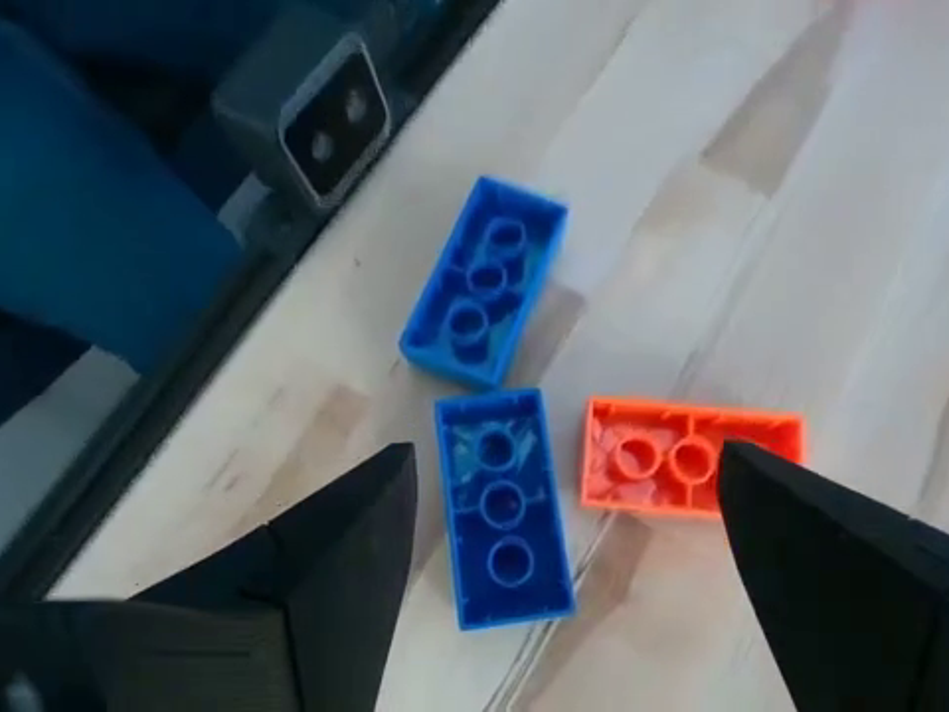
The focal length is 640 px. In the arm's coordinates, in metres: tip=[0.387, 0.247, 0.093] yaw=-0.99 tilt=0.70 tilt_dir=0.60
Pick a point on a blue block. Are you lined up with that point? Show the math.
Blue block: at (513, 582)
Spot straight below the gripper: (557, 512)
Offset right in the picture ≈ -0.013 m
Offset up in the picture ≈ -0.019 m
Picture right, in the arm's axes = (cos(yaw), sin(yaw)) = (cos(-0.99), sin(-0.99)) = (0.549, -0.836)
Picture up, in the arm's axes = (-sin(yaw), cos(yaw)) = (0.836, 0.549)
Move = offset right × picture right + offset up × picture up = -0.013 × (0.549, -0.836) + (-0.019) × (0.836, 0.549) = (-0.023, 0.000) m
New position = tip + move = (0.387, 0.247) + (-0.023, 0.000) = (0.364, 0.247) m
Distance to move = √((-0.023)² + 0.000²) = 0.023 m
Lined up (within 0.02 m)? 0.023 ≥ 0.02, so no
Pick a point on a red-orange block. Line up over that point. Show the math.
Red-orange block: at (653, 442)
Spot straight below the gripper: (557, 512)
Offset right in the picture ≈ 0.028 m
Offset up in the picture ≈ 0.020 m
Picture right, in the arm's axes = (cos(yaw), sin(yaw)) = (cos(-0.99), sin(-0.99)) = (0.549, -0.836)
Picture up, in the arm's axes = (-sin(yaw), cos(yaw)) = (0.836, 0.549)
Move = offset right × picture right + offset up × picture up = 0.028 × (0.549, -0.836) + 0.020 × (0.836, 0.549) = (0.032, -0.012) m
New position = tip + move = (0.387, 0.247) + (0.032, -0.012) = (0.419, 0.235) m
Distance to move = √(0.032² + (-0.012)²) = 0.034 m
Lined up already (within 0.02 m)? 0.034 ≥ 0.02, so no
